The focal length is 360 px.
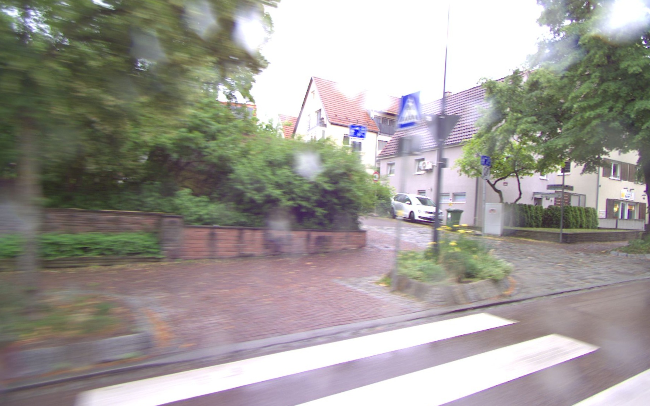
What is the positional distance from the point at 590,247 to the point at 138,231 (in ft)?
49.6

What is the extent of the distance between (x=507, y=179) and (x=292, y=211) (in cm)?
1742

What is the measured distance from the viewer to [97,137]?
767 centimetres

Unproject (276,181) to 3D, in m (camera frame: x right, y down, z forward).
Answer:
(-1.28, -0.54, 9.46)

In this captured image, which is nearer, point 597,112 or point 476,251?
point 476,251

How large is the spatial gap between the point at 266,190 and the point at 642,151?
1291cm

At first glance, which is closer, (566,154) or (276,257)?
(276,257)

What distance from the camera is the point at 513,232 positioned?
17.1 m

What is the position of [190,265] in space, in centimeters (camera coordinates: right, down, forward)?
(-303, 135, 813)

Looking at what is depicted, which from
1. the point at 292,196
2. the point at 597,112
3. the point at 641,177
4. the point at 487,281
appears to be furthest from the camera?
the point at 641,177

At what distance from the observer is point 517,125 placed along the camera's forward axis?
46.2 feet

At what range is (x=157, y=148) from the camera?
33.1 ft

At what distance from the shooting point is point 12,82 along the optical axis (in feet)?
11.9

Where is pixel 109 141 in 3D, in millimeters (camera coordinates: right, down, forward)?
(-5075, -1393, 8480)

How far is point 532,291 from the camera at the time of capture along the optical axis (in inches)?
268

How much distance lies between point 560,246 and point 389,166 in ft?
57.8

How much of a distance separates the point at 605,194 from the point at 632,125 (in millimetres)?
20564

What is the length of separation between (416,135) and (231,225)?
5139 mm

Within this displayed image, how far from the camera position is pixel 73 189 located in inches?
343

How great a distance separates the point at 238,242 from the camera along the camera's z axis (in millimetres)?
9097

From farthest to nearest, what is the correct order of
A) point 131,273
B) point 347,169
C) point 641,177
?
point 641,177 → point 347,169 → point 131,273

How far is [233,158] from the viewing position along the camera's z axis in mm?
9272

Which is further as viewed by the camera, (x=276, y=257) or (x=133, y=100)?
(x=276, y=257)
